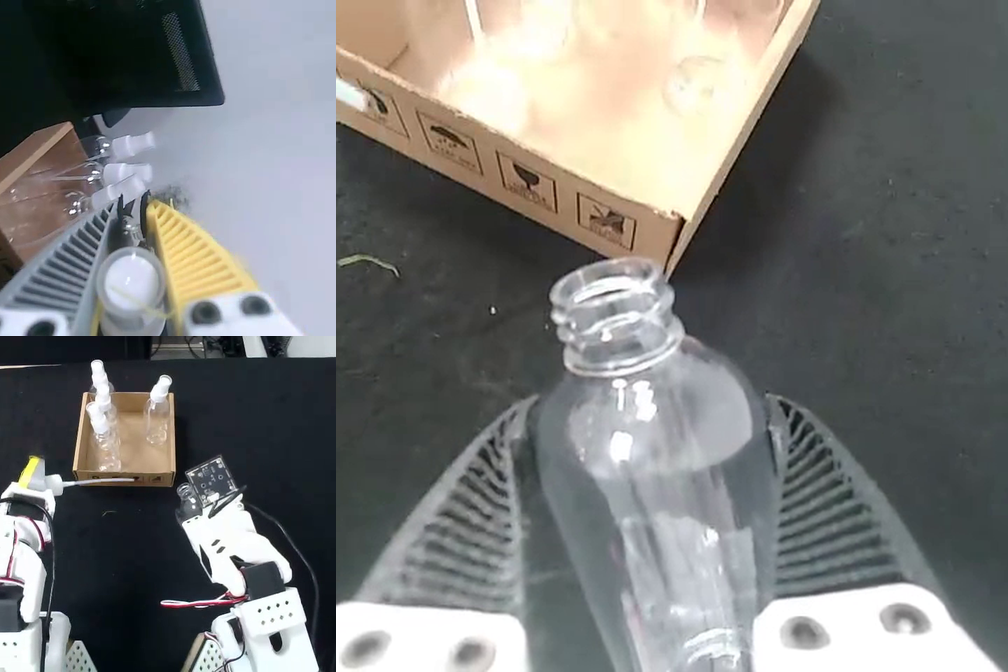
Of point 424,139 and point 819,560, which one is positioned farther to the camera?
point 424,139

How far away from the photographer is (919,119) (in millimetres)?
292

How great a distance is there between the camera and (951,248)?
0.883 ft

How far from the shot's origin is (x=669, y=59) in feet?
0.93

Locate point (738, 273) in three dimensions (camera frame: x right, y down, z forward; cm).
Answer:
(2.7, -2.5, 25.5)

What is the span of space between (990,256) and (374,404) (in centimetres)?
25.0

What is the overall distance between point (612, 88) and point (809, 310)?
0.13 m

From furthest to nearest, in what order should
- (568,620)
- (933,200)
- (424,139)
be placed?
(933,200), (424,139), (568,620)

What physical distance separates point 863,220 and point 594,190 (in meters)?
0.12

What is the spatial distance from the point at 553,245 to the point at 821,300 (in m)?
0.11

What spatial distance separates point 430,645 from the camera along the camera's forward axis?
0.08 metres

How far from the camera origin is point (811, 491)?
10.4 cm

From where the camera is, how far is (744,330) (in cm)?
24.6

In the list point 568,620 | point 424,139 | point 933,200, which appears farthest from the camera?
point 933,200

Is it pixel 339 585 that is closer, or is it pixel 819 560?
pixel 819 560

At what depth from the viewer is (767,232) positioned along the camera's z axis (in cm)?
26.3

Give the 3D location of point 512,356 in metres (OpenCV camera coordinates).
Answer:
(-0.058, 0.007, 0.234)

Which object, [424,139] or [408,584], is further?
[424,139]

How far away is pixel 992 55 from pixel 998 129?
1.80 inches

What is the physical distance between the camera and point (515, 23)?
28.2 centimetres

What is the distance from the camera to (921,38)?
310mm

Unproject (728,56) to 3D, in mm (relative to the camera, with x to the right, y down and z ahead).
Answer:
(26, -126, 286)

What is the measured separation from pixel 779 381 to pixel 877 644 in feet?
0.54
